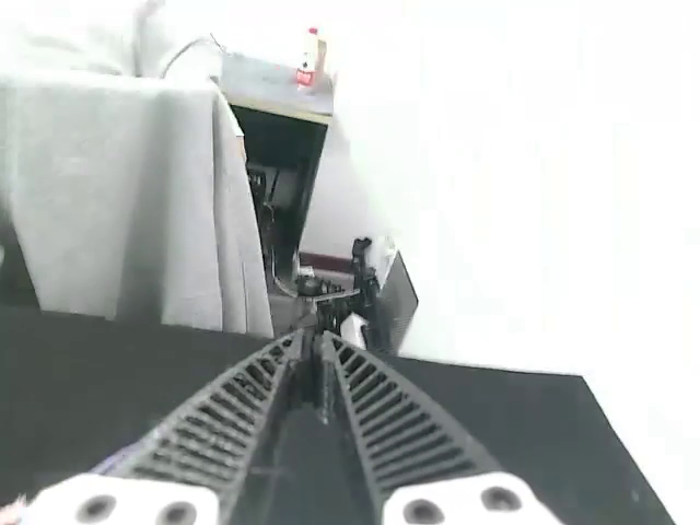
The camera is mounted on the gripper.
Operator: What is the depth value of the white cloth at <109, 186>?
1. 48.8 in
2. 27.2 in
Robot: 2.
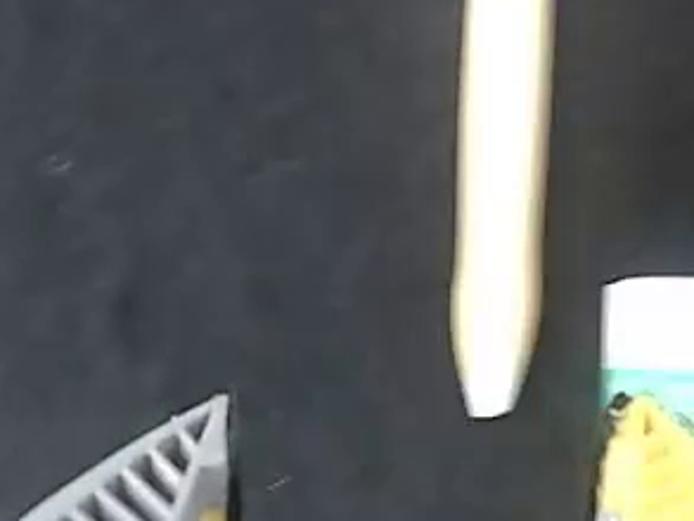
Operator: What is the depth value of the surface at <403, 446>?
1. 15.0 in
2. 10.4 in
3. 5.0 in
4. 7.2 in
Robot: 4.
